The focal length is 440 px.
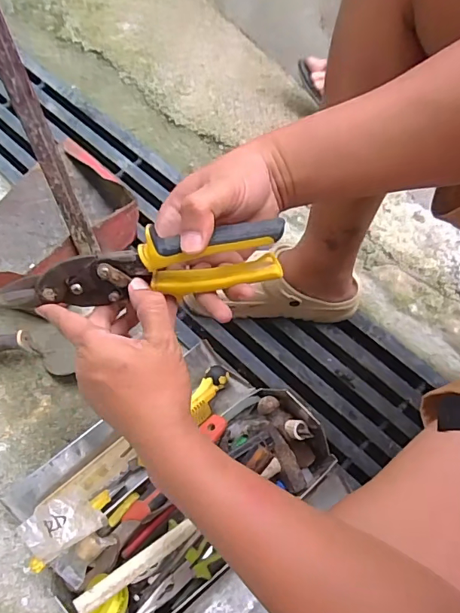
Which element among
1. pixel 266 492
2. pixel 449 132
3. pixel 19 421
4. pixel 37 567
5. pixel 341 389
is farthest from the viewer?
pixel 341 389

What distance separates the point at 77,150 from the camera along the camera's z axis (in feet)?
2.891

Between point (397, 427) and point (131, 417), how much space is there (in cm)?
49.5

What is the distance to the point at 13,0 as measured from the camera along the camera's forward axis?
3.925ft

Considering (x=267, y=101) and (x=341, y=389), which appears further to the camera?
(x=267, y=101)

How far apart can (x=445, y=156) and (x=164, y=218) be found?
0.698 ft

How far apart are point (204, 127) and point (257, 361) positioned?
0.550 meters

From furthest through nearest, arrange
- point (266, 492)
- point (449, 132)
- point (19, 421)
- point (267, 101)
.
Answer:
point (267, 101), point (19, 421), point (449, 132), point (266, 492)

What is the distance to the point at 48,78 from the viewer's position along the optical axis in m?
1.048

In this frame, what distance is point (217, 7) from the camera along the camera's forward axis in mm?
1329

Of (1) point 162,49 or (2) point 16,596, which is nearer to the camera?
(2) point 16,596

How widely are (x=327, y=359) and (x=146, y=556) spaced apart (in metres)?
0.422

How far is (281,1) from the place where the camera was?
4.789 ft

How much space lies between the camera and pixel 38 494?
0.542 m

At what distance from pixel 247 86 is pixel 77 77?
370 mm

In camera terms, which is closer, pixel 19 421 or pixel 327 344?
pixel 19 421

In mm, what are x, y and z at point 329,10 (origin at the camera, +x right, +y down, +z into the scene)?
(268, -791, 1489)

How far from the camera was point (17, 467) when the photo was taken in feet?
1.927

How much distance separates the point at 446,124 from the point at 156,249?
221 mm

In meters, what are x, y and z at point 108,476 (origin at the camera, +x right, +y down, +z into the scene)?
(-0.168, 0.237, 0.563)

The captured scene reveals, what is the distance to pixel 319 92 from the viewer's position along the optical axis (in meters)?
1.029

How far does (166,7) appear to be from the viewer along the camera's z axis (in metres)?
1.274

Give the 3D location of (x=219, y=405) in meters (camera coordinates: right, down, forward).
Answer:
(-0.017, 0.155, 0.645)
